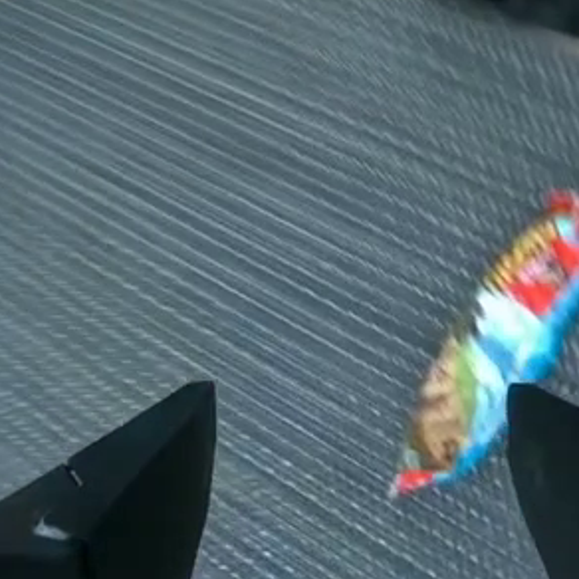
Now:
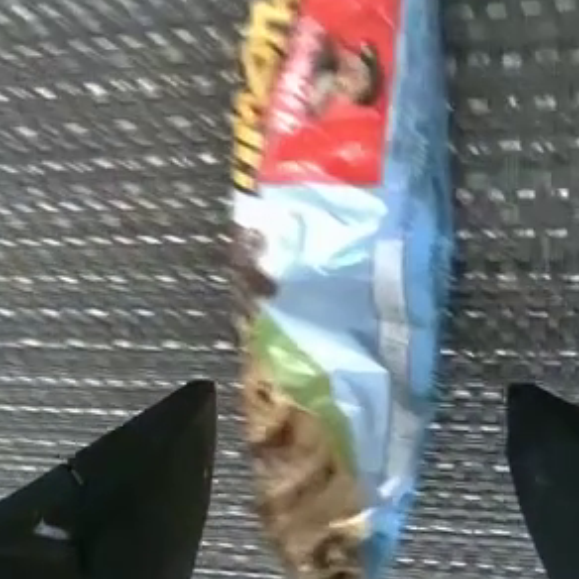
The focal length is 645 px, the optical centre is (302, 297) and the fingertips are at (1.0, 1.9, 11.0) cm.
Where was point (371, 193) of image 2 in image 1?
[538, 319]
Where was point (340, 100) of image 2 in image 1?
[547, 280]
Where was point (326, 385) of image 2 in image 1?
[474, 385]
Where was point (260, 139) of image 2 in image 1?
[509, 284]
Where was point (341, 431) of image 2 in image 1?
[471, 405]
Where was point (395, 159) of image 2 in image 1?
[552, 313]
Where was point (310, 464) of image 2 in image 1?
[448, 415]
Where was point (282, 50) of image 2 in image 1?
[535, 253]
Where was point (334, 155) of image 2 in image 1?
[532, 298]
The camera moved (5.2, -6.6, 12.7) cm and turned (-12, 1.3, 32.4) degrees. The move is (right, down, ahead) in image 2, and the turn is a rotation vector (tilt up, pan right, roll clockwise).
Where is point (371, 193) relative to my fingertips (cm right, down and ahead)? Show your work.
Match in image 1: (538, 319)
Lens distortion: small
Without the rotation = (538, 319) rotated by (12, -1.3, -32.4) degrees = (467, 59)
Disparity in y = 59 - 193 = -134 px
Pixels from centre = 59 - 297 = -238 px
Depth = (focal length * move down - pixels from centre * move ahead) / disparity = (645 * (-6.6) - (-238) * 12.7) / (-134) = (-4257 - (-3022.6)) / (-134) = -1234.4 / (-134) = 9.2 cm
Right of the camera = (x - centre x) * depth / focal length = (371 - 302) * 9.2 / 645 = 1.0 cm
Down from the camera = (y - centre y) * depth / focal length = (193 - 297) * 9.2 / 645 = -1.5 cm
From the fingertips = (right, down, depth) - fingertips = (1.0, -1.5, 9.2) - (1.0, 1.9, 11.0) = (0.0, -3.4, -1.8) cm
Would the fingertips close on that exact spot? no
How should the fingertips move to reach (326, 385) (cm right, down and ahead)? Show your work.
Match in image 1: (474, 385)
Lens distortion: small
Without the rotation = (474, 385) rotated by (12, -1.3, -32.4) degrees = (444, 154)
Disparity in y = 154 - 385 = -231 px
Pixels from centre = 154 - 297 = -143 px
Depth = (focal length * move down - pixels from centre * move ahead) / disparity = (645 * (-6.6) - (-143) * 12.7) / (-231) = (-4257 - (-1816.1)) / (-231) = -2440.9 / (-231) = 10.6 cm
Right of the camera = (x - centre x) * depth / focal length = (326 - 302) * 10.6 / 645 = 0.4 cm
Down from the camera = (y - centre y) * depth / focal length = (385 - 297) * 10.6 / 645 = 1.4 cm
From the fingertips = (right, down, depth) - fingertips = (0.4, 1.4, 10.6) - (1.0, 1.9, 11.0) = (-0.6, -0.5, -0.4) cm
Would the fingertips close on that exact spot? yes
